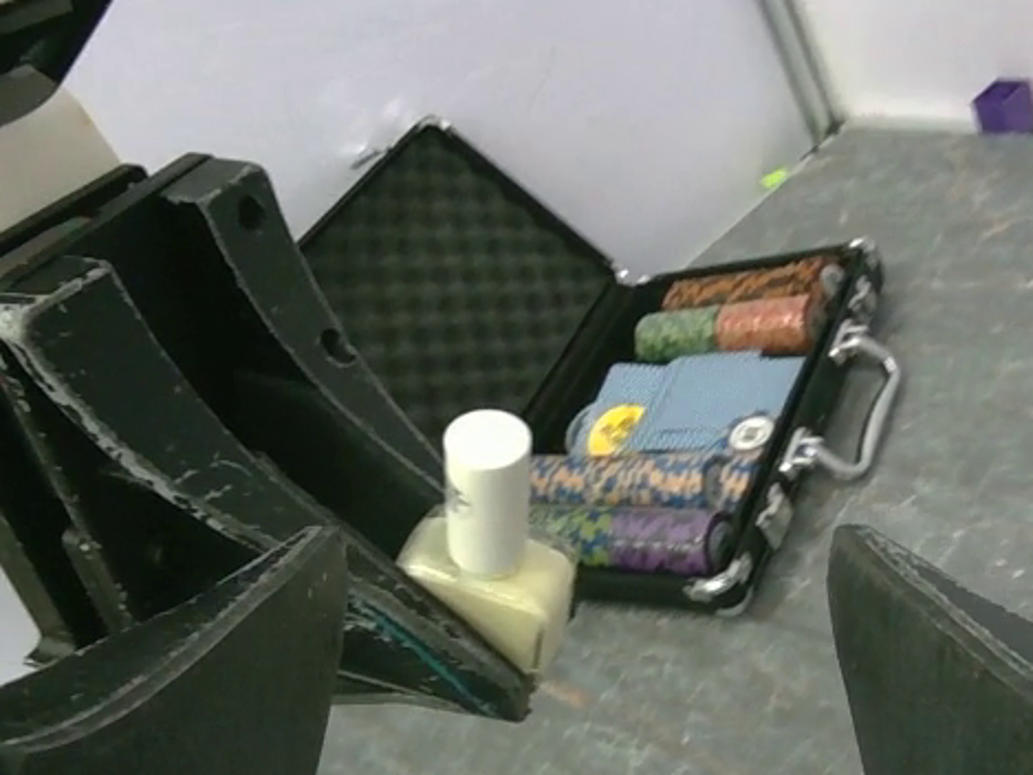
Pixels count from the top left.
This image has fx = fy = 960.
The real width of the white cap located at (490,434) is roughly 0.6 inches.
The distance between the lens and the bottle located at (496,571) is 7.4 inches.
Seen from the camera, of the white cap located at (490,434) and the case located at (490,311) the further one is the case.
